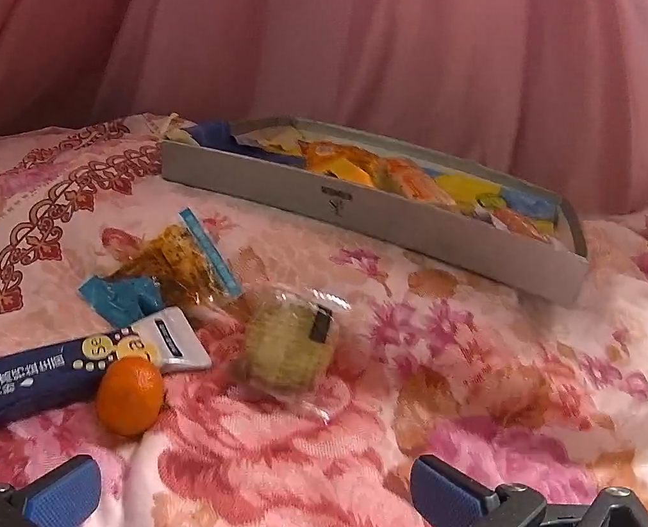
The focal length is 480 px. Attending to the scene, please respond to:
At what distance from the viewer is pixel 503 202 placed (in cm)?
50.5

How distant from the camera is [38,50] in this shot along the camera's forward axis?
538mm

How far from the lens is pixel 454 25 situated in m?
0.579

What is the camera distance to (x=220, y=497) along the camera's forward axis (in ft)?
0.609

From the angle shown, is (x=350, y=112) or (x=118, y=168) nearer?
(x=118, y=168)

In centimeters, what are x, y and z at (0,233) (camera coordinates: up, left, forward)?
(3.2, 24.0, 30.3)

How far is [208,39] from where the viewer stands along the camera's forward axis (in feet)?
1.988

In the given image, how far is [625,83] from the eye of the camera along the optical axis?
1.532ft

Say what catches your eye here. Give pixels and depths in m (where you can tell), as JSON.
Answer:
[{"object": "orange snack packet", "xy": [180, 261], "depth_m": 0.303}, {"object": "floral bedspread", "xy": [475, 364], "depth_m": 0.273}, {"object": "teal wrapper", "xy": [122, 297], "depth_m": 0.277}, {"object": "grey tray", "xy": [379, 217], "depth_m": 0.336}, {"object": "small orange", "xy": [130, 396], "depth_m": 0.199}, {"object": "clear-wrapped cake", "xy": [292, 338]}]

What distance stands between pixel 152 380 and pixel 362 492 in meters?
0.113

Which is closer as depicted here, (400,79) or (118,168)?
(118,168)

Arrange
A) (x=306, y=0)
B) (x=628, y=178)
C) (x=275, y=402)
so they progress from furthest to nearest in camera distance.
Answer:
(x=306, y=0), (x=628, y=178), (x=275, y=402)

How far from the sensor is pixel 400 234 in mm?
335

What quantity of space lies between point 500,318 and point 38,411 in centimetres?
27.5

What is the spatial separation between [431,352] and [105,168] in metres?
0.301

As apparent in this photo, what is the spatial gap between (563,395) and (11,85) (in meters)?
0.728

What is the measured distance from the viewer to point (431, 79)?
0.626m

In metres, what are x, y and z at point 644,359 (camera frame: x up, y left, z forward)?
(-0.056, -0.234, 0.284)
